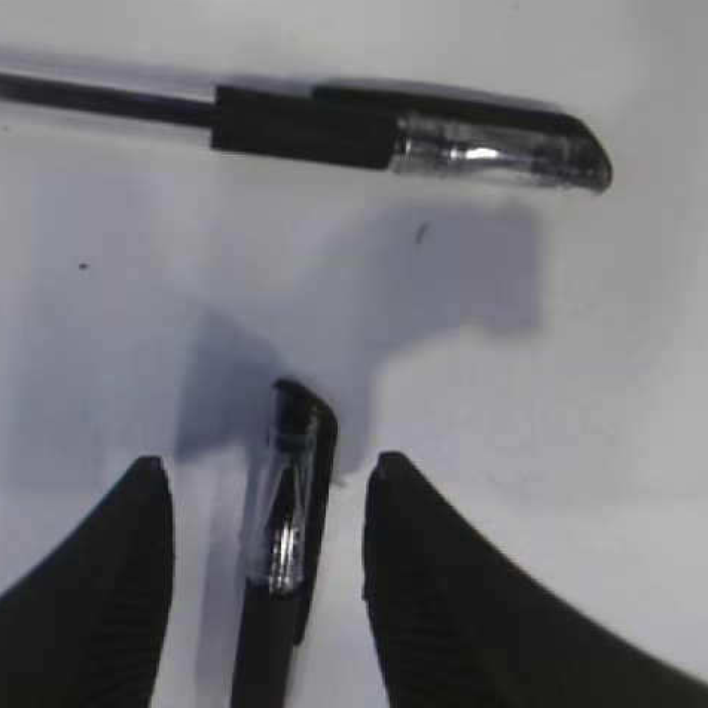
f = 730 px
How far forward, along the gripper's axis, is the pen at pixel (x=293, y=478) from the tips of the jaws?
0.6 centimeters
